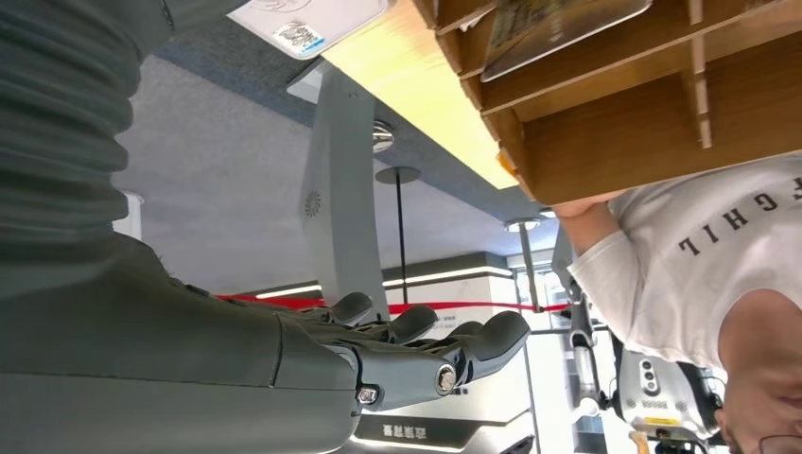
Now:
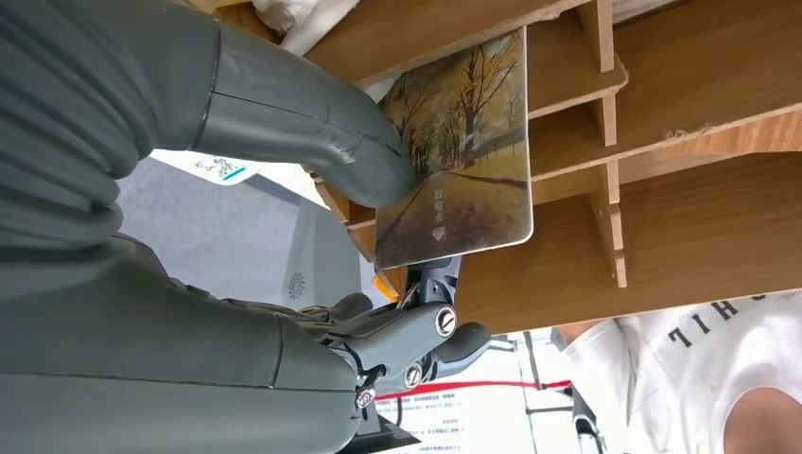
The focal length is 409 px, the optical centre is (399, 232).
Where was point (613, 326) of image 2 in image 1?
[623, 239]
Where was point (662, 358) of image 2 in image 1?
[670, 266]
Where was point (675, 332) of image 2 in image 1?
[685, 242]
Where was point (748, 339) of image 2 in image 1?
[754, 247]
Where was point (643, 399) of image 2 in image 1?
[648, 302]
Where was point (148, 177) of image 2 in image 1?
[158, 94]
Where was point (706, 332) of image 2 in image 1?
[715, 241]
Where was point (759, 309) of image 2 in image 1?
[769, 219]
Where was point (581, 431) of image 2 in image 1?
[576, 345]
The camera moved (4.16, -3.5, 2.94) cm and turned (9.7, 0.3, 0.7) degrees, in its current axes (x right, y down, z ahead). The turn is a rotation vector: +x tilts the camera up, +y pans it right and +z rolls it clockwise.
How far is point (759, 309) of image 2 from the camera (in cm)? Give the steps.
Same point in image 1: (769, 219)
Lens distortion: small
With the camera's turn undone = (769, 219) rotated by (-9.7, -0.3, -0.7) degrees = (768, 284)
Disparity in y = 284 - 309 = -25 px
Pixels from centre = 284 - 232 = 52 px
Depth = (focal length · move down - pixels from centre · move ahead) / disparity = (409 · (-3.5) - 52 · 2.94) / (-25) = (-1431.5 - 152.88) / (-25) = -1584.38 / (-25) = 63.4 cm
